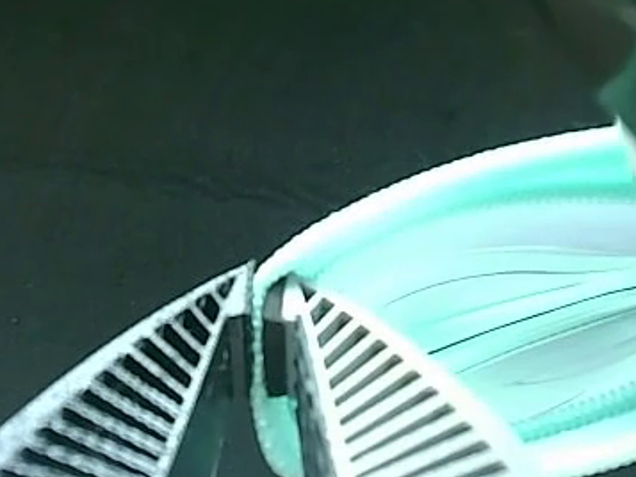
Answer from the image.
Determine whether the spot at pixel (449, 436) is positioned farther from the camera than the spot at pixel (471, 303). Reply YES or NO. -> NO
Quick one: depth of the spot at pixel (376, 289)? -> about 6.0 in
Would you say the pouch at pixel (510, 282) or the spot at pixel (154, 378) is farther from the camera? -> the pouch at pixel (510, 282)
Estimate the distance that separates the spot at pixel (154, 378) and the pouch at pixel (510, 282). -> about 3.1 in
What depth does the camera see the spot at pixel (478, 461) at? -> about 3.5 in
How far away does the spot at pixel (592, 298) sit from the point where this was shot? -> about 6.2 in
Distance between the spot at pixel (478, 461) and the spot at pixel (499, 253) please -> about 2.9 in
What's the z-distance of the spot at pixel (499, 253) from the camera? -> about 6.2 in
